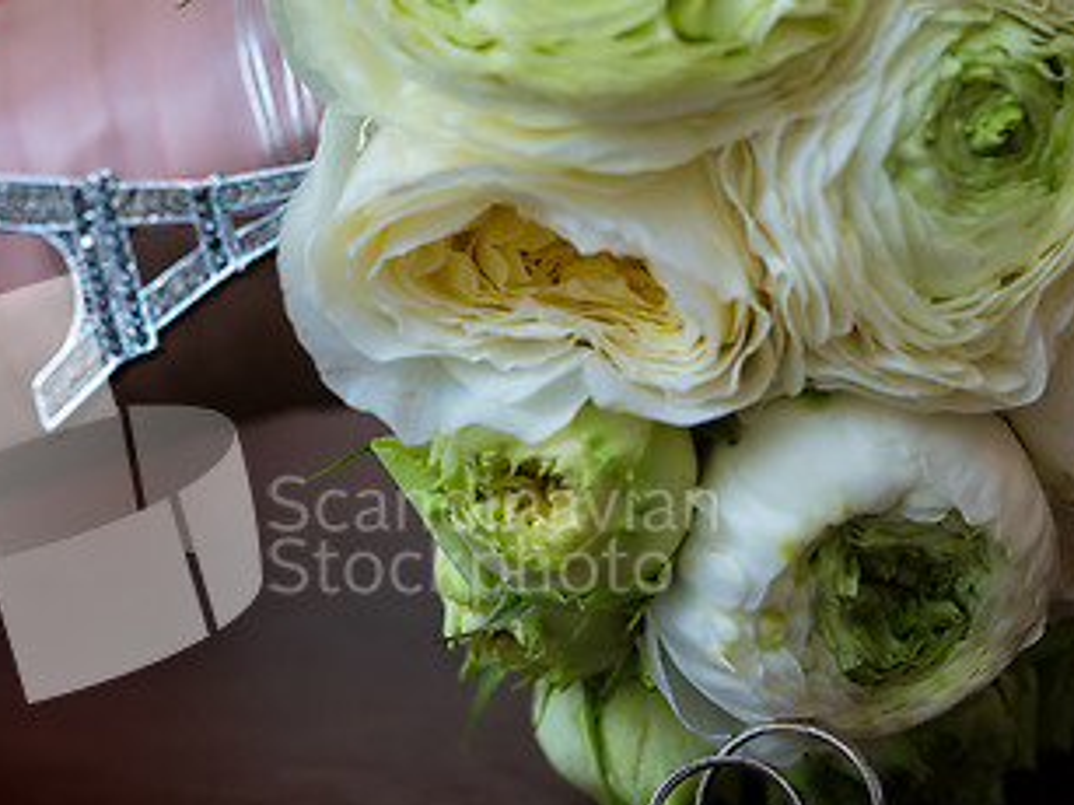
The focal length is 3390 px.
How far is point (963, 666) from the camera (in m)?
0.39
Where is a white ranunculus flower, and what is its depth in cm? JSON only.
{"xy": [523, 292], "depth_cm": 38.3}
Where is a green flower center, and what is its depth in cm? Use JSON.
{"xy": [897, 596], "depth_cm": 39.0}
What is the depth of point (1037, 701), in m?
0.42
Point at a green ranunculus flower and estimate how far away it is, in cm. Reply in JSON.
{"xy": [617, 743], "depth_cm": 41.8}
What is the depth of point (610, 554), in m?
0.38
